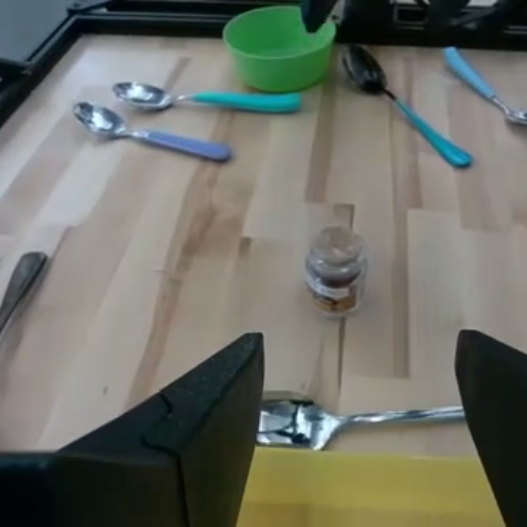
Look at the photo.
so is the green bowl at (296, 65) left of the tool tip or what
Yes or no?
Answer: yes
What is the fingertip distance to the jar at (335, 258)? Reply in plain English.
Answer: The fingertips are 0.183 meters from the jar at (335, 258).
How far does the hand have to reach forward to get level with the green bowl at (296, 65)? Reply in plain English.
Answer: Approx. 0.420 meters.
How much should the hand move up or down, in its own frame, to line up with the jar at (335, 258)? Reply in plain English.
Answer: The TCP, moving up or down in the gripper's own frame to center on the jar at (335, 258), needs to go 0.038 meters down.
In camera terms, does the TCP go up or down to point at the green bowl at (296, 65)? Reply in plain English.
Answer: It has to go up to point at the green bowl at (296, 65).
